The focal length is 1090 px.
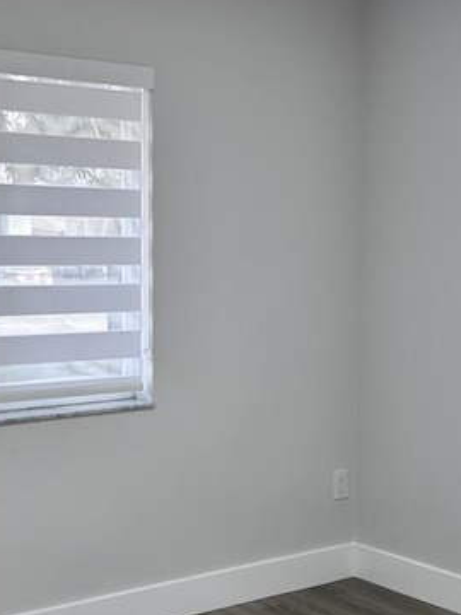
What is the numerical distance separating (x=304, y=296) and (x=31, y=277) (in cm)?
120

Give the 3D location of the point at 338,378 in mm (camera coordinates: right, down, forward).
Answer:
(439, 290, 4466)

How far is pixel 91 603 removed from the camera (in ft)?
12.3

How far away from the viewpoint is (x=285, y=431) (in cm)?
430

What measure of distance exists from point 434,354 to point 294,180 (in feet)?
2.81

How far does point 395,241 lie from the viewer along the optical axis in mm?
4349

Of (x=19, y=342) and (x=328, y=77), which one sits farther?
(x=328, y=77)

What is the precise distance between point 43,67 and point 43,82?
2.1 inches

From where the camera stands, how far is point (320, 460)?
4421 millimetres

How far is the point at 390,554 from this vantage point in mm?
4417

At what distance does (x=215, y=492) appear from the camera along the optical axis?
409 centimetres

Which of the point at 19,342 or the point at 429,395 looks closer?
the point at 19,342

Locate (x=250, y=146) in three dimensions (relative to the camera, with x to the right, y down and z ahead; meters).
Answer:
(0.07, -0.60, 4.10)

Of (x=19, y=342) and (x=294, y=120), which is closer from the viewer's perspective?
(x=19, y=342)

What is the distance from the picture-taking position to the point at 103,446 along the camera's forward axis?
3.78 metres

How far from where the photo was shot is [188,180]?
3938 millimetres

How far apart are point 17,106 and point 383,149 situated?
61.2 inches

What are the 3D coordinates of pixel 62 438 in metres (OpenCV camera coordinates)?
(-0.57, 0.44, 3.67)

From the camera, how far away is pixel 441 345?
417 centimetres

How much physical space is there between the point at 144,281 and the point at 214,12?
1.01 m

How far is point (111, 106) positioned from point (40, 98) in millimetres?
277
